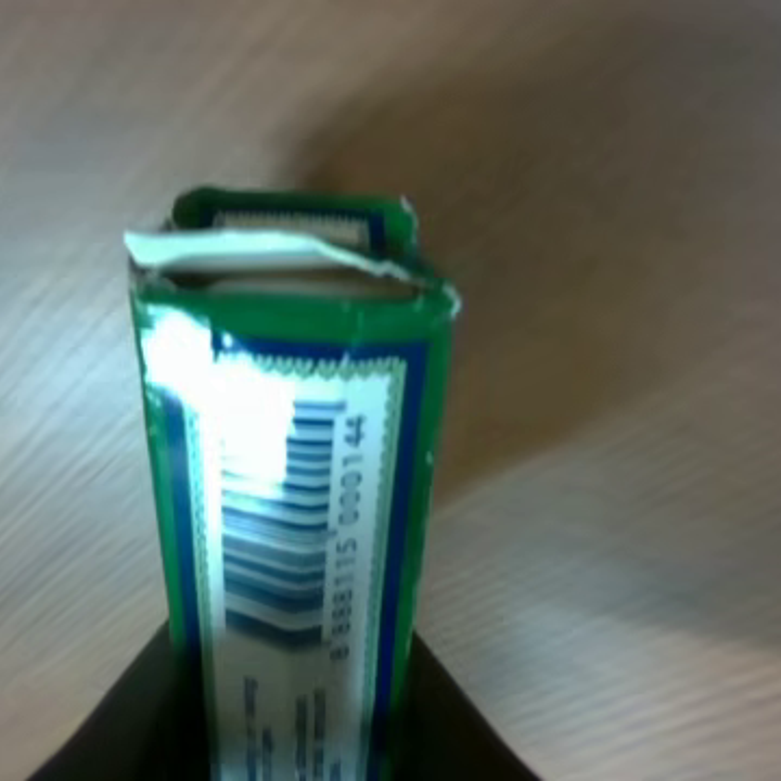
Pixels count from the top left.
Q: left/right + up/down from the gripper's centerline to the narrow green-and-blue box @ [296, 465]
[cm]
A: right by 0.1 cm, then up by 4.2 cm
